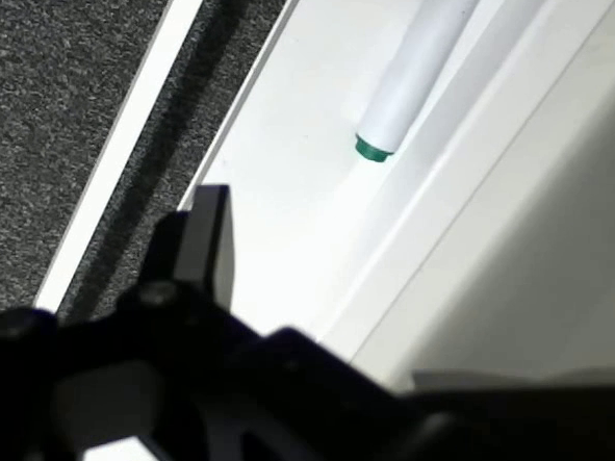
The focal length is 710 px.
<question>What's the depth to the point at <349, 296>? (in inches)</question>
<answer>The depth is 11.4 in.</answer>
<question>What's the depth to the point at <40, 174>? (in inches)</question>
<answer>The depth is 39.0 in.</answer>
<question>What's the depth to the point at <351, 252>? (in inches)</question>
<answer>The depth is 11.6 in.</answer>
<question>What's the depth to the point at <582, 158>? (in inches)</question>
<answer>The depth is 21.9 in.</answer>
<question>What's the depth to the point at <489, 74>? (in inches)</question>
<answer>The depth is 9.8 in.</answer>
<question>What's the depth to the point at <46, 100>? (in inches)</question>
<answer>The depth is 36.5 in.</answer>
